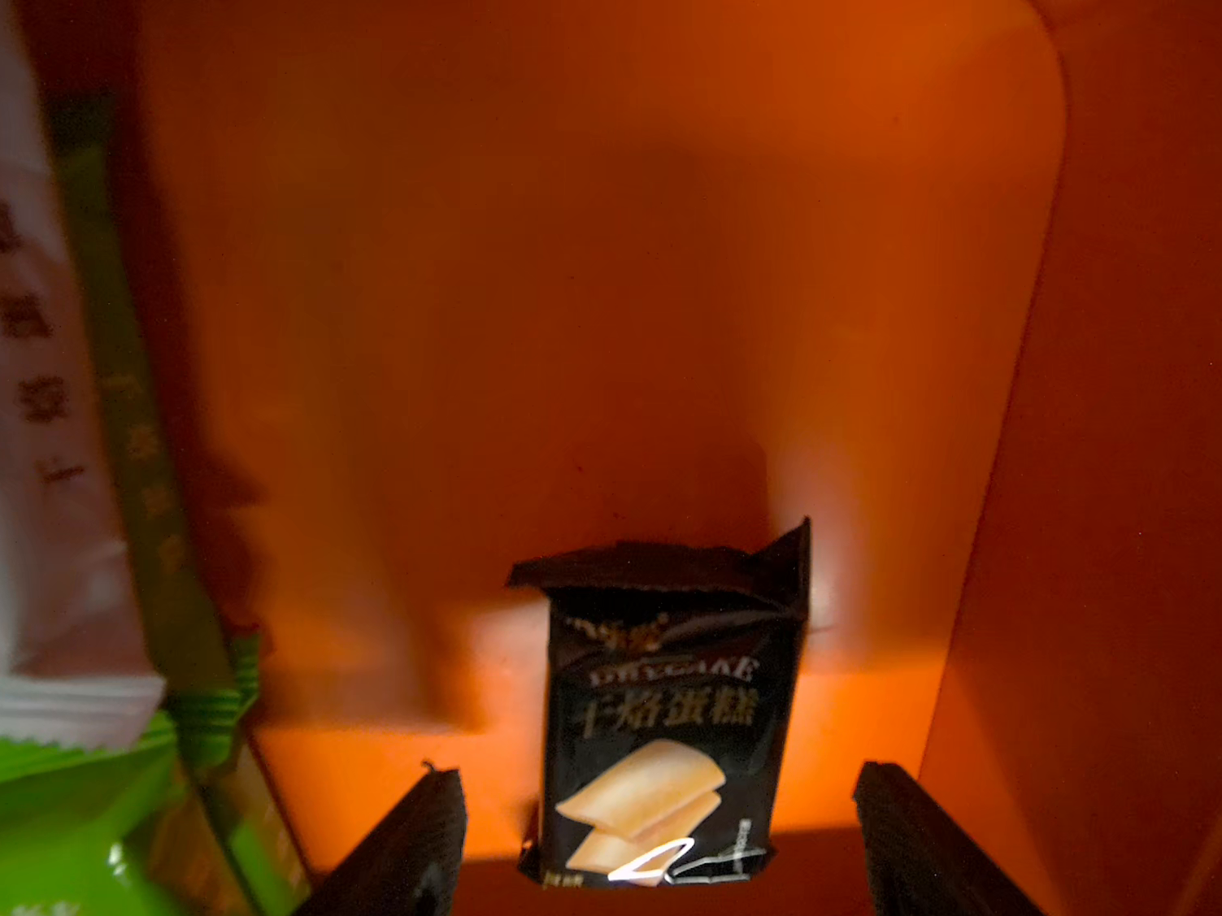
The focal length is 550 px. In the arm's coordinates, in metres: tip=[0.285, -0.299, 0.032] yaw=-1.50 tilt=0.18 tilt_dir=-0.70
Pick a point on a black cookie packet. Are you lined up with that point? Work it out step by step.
Black cookie packet: at (661, 726)
Going straight down, the gripper lands at: (662, 782)
Gap right in the image ~ 0.000 m
Gap up in the image ~ 0.012 m
Image right, in the arm's axes = (cos(yaw), sin(yaw)) = (cos(-1.50), sin(-1.50)) = (0.071, -0.997)
Image up, in the arm's axes = (-sin(yaw), cos(yaw)) = (0.997, 0.071)
Move = gap right * image right + gap up * image up = 0.000 * (0.071, -0.997) + 0.012 * (0.997, 0.071) = (0.012, 0.001) m
New position = tip + move = (0.285, -0.299) + (0.012, 0.001) = (0.297, -0.298) m
Length of the move = sqrt(0.012**2 + 0.001**2) = 0.012 m
Lined up (within 0.02 m)? 0.012 < 0.02, so yes
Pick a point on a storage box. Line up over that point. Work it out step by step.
Storage box: at (1154, 423)
Going straight down, the gripper lands at: (662, 782)
Gap right in the image ~ 0.063 m
Gap up in the image ~ 0.063 m
Image right, in the arm's axes = (cos(yaw), sin(yaw)) = (cos(-1.50), sin(-1.50)) = (0.071, -0.997)
Image up, in the arm's axes = (-sin(yaw), cos(yaw)) = (0.997, 0.071)
Move = gap right * image right + gap up * image up = 0.063 * (0.071, -0.997) + 0.063 * (0.997, 0.071) = (0.067, -0.058) m
New position = tip + move = (0.285, -0.299) + (0.067, -0.058) = (0.352, -0.357) m
Length of the move = sqrt(0.067**2 + (-0.058)**2) = 0.089 m
Lined up already (within 0.02 m)? 0.089 >= 0.02, so no
